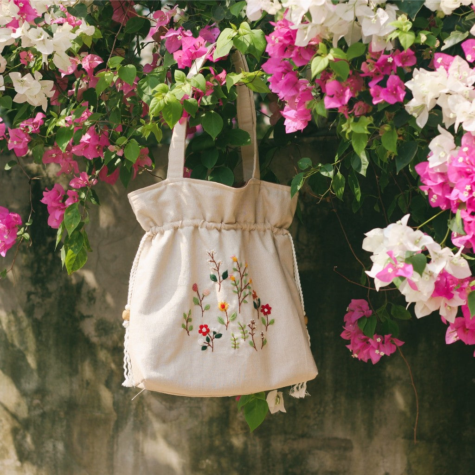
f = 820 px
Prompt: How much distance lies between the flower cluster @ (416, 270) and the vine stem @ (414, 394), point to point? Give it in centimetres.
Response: Straight line: 55.7 cm.

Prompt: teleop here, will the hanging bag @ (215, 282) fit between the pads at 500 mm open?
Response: Yes

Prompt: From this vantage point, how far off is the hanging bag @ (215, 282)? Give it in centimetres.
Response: About 132.1 cm from the camera.

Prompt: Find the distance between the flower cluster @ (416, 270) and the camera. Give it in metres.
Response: The depth is 1.126 m.

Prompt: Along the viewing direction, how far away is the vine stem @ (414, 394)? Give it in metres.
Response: That's 1.607 m.

